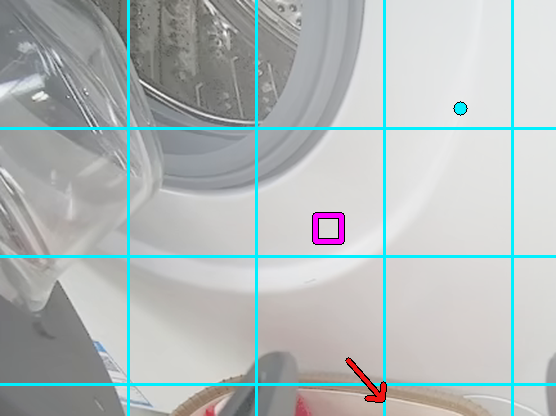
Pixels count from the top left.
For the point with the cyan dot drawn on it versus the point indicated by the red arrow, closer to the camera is the point with the cyan dot drawn on it.
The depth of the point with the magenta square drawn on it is 450 mm.
